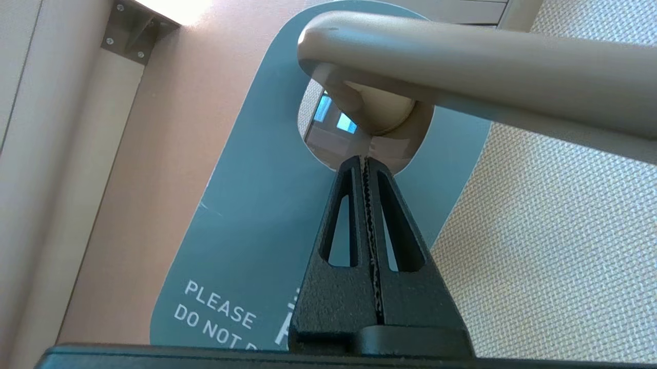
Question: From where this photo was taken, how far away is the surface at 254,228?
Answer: Roughly 13 centimetres.

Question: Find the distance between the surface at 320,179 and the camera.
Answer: Approximately 13 centimetres.

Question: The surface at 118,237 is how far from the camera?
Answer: Close to 40 centimetres.

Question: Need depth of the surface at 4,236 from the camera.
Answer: It's 36 centimetres away.

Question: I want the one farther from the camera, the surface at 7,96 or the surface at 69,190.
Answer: The surface at 69,190 is the farther one.

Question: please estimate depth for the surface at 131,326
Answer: Approximately 35 centimetres.

